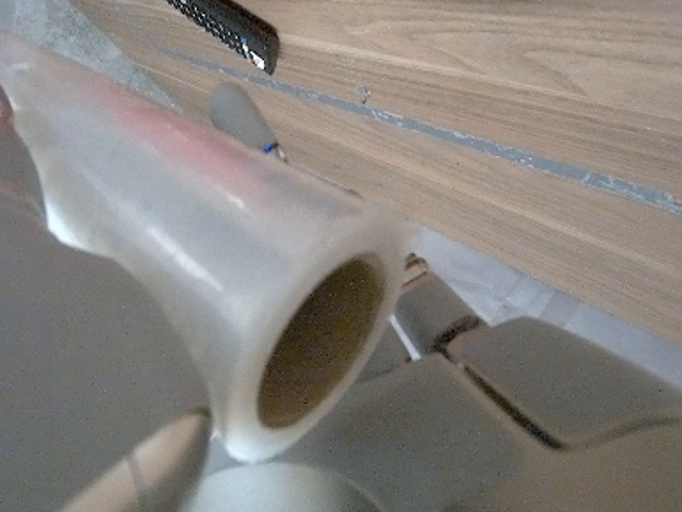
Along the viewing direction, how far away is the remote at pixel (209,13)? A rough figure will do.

358 millimetres

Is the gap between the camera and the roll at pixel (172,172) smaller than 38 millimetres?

No

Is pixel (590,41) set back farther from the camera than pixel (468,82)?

No

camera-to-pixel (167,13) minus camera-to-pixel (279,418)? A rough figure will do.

399 millimetres

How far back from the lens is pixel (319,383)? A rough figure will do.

73 millimetres

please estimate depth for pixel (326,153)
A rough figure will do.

590 millimetres

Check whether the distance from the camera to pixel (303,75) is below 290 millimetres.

No

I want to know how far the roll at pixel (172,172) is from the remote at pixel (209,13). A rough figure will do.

353 millimetres

